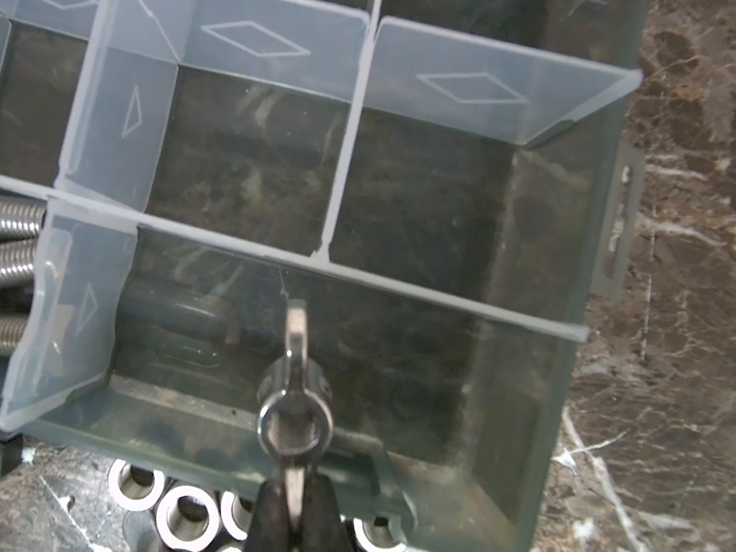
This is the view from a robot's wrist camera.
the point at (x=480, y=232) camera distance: 170 mm.
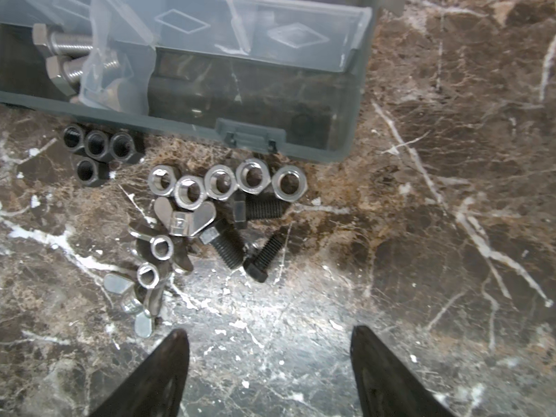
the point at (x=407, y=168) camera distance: 167 mm.
